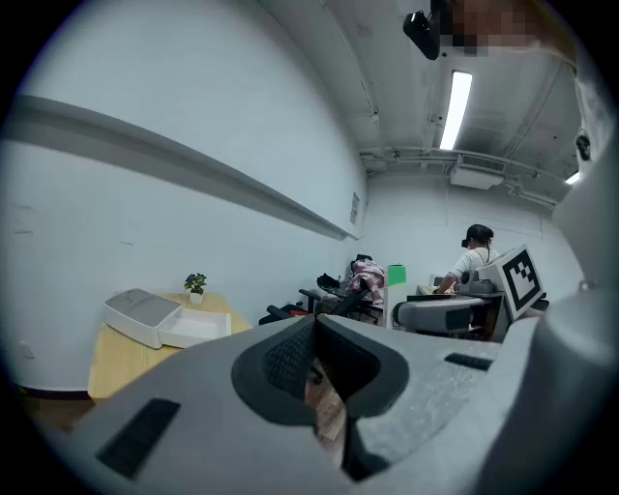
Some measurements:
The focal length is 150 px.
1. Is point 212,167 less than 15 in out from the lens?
No.
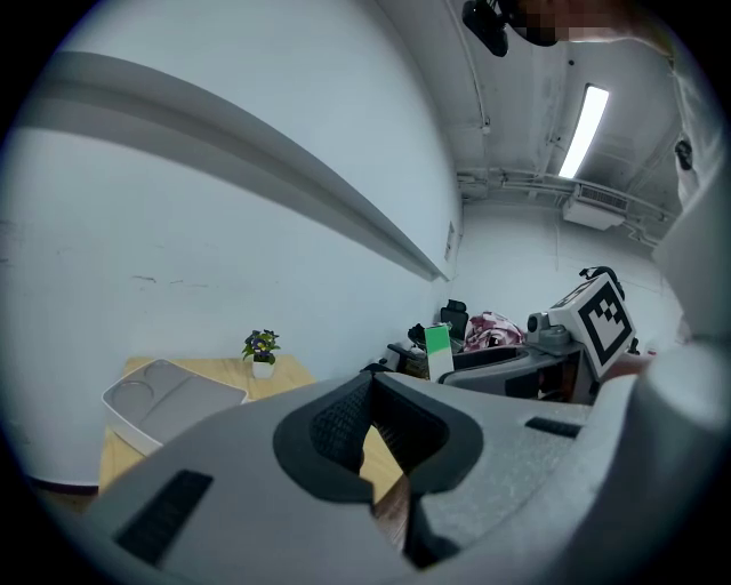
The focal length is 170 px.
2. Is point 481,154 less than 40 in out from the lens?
No.
